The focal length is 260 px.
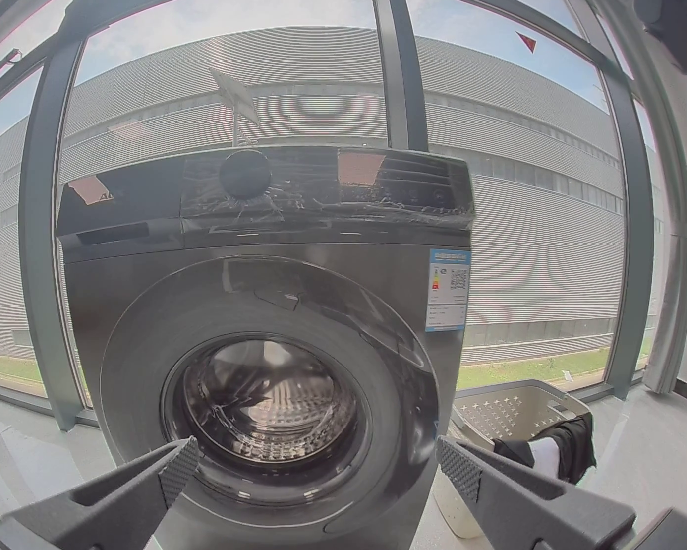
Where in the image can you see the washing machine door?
[268, 408]

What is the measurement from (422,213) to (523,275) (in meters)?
1.010

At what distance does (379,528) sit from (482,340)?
0.865 m

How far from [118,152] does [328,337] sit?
4.139 ft

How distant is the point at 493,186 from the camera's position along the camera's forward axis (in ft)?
3.302

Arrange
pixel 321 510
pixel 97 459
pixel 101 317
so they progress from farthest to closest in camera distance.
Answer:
pixel 97 459
pixel 321 510
pixel 101 317

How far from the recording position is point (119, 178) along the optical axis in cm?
25.4

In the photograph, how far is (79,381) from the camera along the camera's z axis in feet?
2.470

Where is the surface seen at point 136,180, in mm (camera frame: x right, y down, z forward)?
(-255, -130, 257)

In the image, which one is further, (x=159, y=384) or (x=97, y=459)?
(x=97, y=459)

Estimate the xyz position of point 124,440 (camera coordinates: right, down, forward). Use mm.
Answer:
(-316, 233, 242)

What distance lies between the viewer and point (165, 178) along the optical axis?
0.264 m

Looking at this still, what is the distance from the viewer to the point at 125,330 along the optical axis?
24.4 centimetres

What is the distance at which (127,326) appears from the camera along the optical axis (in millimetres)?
245

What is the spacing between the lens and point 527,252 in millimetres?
1038

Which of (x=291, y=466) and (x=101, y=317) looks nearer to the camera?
(x=101, y=317)

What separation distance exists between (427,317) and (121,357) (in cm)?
40.8

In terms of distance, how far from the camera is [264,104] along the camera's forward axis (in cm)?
89.6
